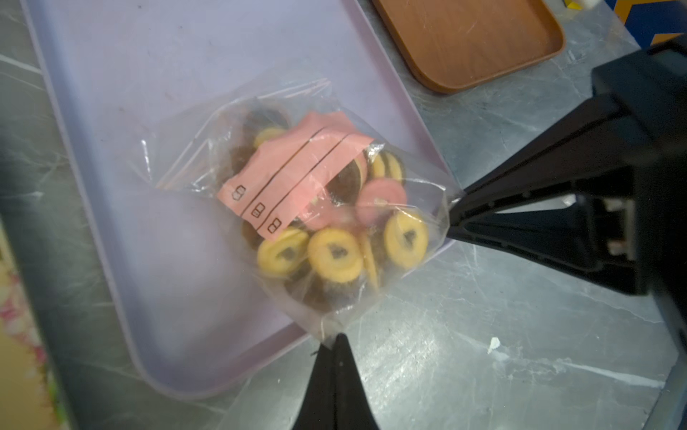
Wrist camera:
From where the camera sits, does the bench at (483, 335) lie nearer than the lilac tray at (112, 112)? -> nope
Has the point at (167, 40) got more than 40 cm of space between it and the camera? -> nope
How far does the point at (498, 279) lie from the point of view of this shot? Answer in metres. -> 0.190 m
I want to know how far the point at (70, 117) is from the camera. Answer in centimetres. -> 14.1 cm
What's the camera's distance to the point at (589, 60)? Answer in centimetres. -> 30.1 cm
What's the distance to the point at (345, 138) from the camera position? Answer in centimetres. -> 12.7 cm
